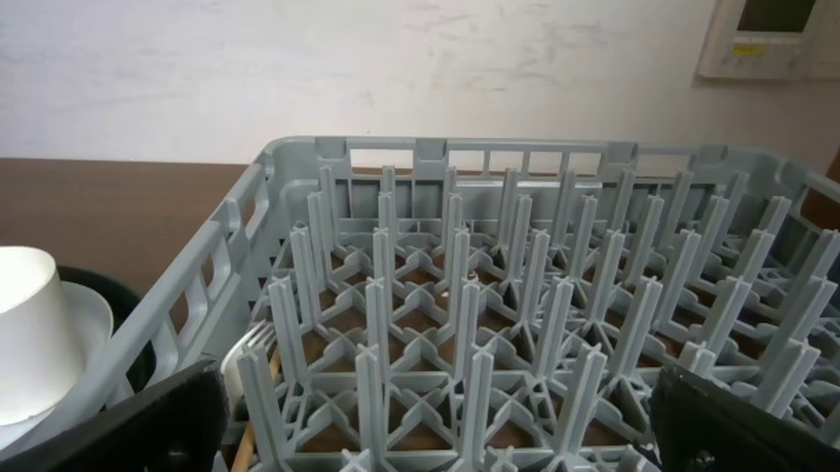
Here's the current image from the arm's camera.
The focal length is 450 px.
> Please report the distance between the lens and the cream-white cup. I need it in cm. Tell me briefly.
I'd estimate 25.0 cm.
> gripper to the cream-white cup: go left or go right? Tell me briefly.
Left, that's it.
